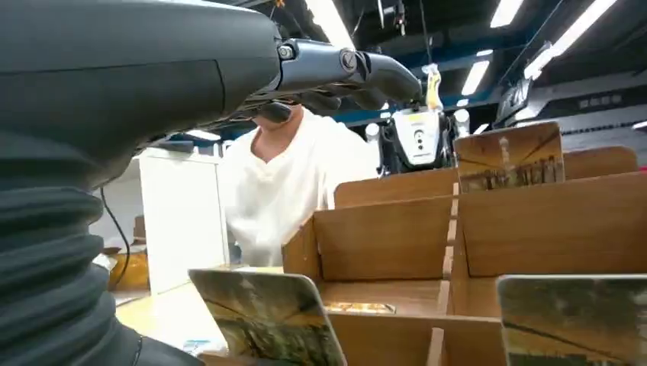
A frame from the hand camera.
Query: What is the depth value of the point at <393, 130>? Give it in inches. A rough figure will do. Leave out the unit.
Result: 82
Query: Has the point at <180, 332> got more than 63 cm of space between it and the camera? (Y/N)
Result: N
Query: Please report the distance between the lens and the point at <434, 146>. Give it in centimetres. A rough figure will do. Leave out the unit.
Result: 197
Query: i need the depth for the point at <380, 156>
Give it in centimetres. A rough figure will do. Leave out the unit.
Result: 218
